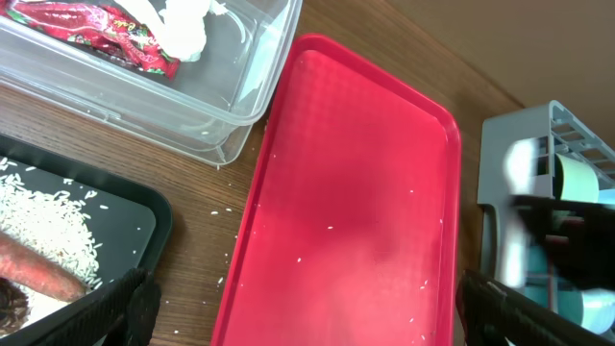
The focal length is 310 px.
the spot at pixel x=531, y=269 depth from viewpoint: 40.2 cm.
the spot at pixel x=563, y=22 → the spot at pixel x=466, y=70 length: 14.0 cm.
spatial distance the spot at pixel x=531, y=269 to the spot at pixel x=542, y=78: 35.5 cm.
